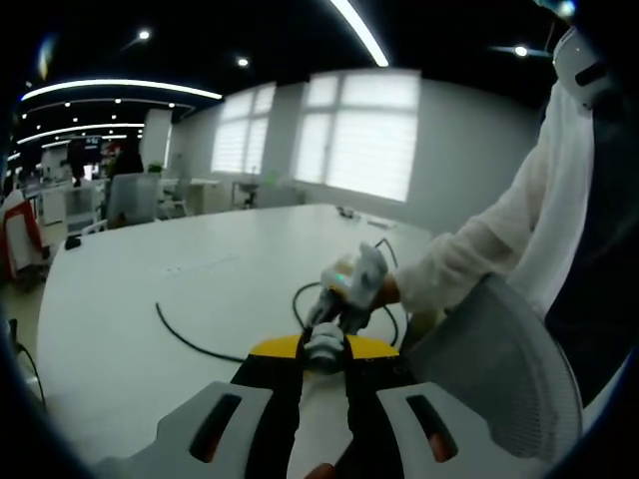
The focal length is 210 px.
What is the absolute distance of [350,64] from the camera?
2.154 m

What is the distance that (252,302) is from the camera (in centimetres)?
46.1

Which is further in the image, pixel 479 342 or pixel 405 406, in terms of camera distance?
pixel 479 342

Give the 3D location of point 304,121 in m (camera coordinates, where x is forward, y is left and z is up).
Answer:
(2.703, 0.264, 1.731)

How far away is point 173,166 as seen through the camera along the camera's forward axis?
462.5 centimetres

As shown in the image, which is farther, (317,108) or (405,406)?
(317,108)

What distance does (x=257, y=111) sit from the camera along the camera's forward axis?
3063 millimetres

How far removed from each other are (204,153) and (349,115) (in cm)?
342.6

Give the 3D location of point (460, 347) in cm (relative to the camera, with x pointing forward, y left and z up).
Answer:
(22.8, -20.1, -15.5)

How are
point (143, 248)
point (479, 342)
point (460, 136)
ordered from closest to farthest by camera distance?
point (479, 342) < point (143, 248) < point (460, 136)

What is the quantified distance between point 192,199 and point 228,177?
979 mm

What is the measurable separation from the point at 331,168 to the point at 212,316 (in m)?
2.578

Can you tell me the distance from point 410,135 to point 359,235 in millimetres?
1677

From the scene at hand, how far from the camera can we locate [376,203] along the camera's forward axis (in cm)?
249.2

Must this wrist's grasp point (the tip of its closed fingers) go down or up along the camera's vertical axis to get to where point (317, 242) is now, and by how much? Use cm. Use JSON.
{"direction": "up", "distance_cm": 4.8}

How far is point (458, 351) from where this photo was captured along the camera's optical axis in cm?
22.6

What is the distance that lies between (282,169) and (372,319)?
2.965 meters

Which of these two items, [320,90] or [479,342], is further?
[320,90]

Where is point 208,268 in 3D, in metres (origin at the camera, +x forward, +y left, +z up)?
(0.562, 0.340, -0.084)

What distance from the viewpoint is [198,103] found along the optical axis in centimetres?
364.1

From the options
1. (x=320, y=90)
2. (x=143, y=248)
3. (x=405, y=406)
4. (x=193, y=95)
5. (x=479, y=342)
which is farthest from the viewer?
(x=193, y=95)

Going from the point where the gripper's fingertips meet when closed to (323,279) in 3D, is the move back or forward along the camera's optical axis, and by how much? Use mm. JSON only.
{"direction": "forward", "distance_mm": 151}

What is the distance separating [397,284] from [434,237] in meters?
2.255

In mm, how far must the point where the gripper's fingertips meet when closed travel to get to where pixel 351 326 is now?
175

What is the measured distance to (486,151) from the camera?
166.6cm

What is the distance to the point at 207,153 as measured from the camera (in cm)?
388.1

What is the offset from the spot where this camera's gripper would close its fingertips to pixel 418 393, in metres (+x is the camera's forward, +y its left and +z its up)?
(-0.066, -0.028, 0.009)
